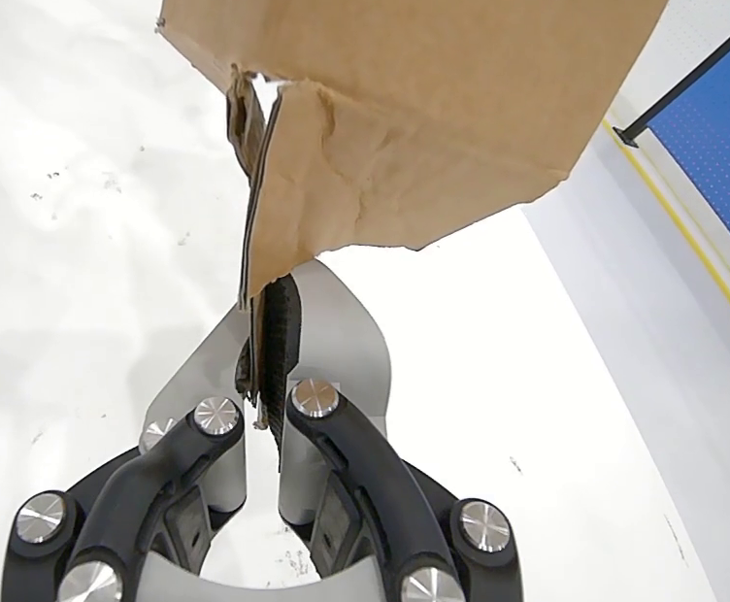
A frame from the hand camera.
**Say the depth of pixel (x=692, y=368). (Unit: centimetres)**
Roughly 194.1 cm.

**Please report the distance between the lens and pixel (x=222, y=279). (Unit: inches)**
Roughly 11.2 in.

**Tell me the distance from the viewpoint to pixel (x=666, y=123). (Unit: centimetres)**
Roughly 269.7 cm.

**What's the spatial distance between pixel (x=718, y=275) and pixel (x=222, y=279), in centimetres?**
Roughly 282.3 cm.

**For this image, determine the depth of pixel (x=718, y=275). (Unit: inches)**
Roughly 97.6 in.

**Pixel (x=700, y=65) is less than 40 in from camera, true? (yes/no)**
No.

